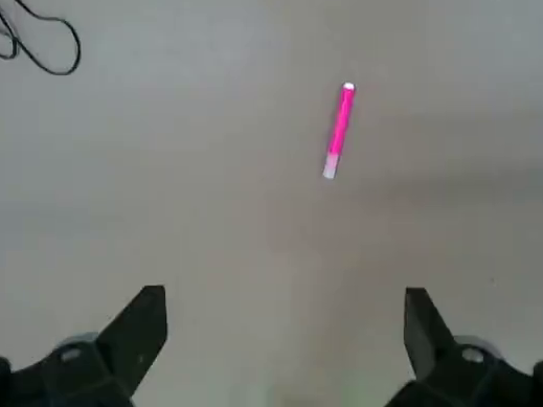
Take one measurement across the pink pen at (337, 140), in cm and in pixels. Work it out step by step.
Physical size ≈ 13.4 cm
Endpoints: (329, 178), (350, 83)
Size in the image = √((350 - 329)² + (178 - 83)²) = 97 px
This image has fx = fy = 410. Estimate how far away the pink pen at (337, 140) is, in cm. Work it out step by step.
Distance from the camera = focal length × physical size / size in the image = 410 × 13.4 / 97 = 56.6 cm
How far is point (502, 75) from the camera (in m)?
0.545
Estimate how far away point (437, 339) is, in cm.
10.6
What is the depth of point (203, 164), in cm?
58.1
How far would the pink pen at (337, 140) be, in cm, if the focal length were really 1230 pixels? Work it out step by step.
Distance from the camera = focal length × physical size / size in the image = 1230 × 13.4 / 97 = 169.9 cm
